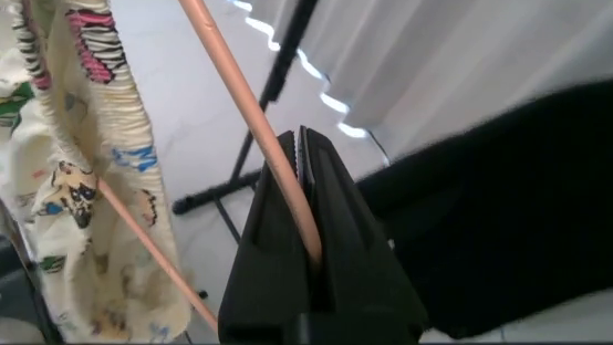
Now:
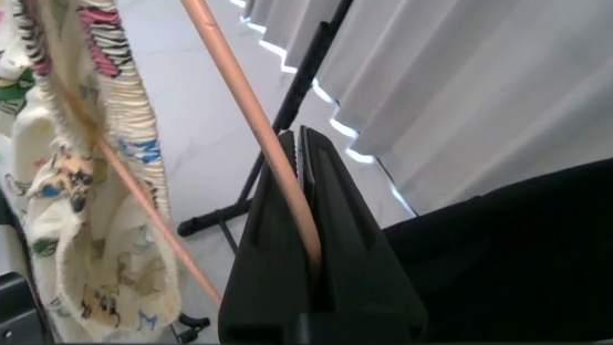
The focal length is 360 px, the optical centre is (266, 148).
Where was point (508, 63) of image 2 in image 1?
[495, 26]
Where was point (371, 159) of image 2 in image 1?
[363, 133]
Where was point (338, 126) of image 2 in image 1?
[328, 101]
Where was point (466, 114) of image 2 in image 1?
[455, 81]
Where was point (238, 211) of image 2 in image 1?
[232, 188]
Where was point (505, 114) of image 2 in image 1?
[493, 78]
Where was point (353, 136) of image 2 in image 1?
[344, 111]
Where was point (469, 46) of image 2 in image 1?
[456, 12]
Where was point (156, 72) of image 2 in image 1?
[143, 54]
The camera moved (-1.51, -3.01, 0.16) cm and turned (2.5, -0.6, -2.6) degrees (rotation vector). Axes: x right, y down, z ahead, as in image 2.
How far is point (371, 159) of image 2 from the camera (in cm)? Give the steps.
Same point in image 1: (363, 133)
Lens distortion: small
Corrected for the turn = (363, 133) rotated by (-2.5, 0.6, 2.6) degrees = (367, 153)
Parallax in y = 153 − 159 = -6 px, too small to triangulate
Estimated depth ≈ 154.7 cm
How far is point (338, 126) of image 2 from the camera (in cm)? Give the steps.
Same point in image 1: (328, 101)
Lens distortion: small
Corrected for the turn = (328, 101) rotated by (-2.5, 0.6, 2.6) degrees = (333, 120)
Parallax in y = 120 − 126 = -6 px, too small to triangulate
Estimated depth ≈ 161.2 cm
